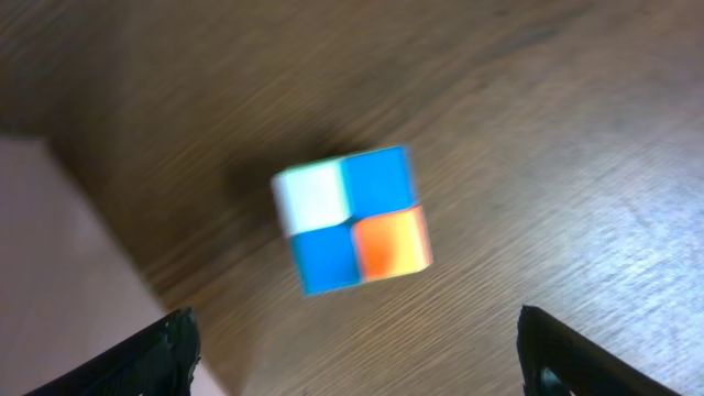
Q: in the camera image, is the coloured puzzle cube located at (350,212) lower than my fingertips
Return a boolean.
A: false
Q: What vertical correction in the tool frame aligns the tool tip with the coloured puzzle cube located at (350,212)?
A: 0.008 metres up
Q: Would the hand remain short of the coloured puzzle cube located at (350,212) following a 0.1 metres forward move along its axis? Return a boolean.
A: false
